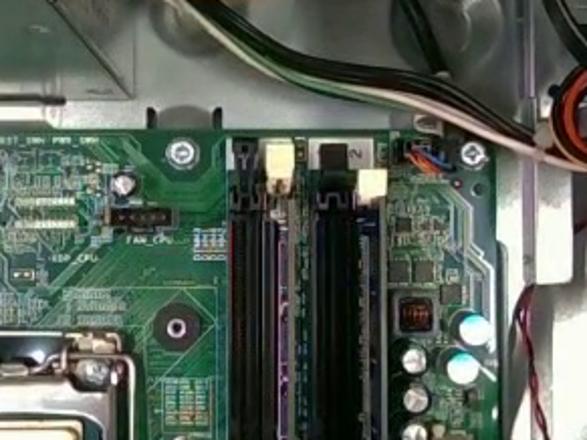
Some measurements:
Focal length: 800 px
**Depth to the green motherboard near (47, 198), please. (in mm) Just the number.**
197

**Compute the depth of pixel (164, 214) in camera coordinates. (in mm) Just the number.**
198

**Please tell me the depth of pixel (63, 178) as seen from the camera. (in mm) Just the number.**
198

**What's the range from the camera to pixel (452, 160) (mm)? Just the number.**
203

**Distance between pixel (273, 412) and the green motherboard near (47, 198) please
(in mm) Just the number.**
77

**Taking depth into account, what's the distance between pixel (323, 11) and pixel (164, 214) (mm)? Just the number.**
69

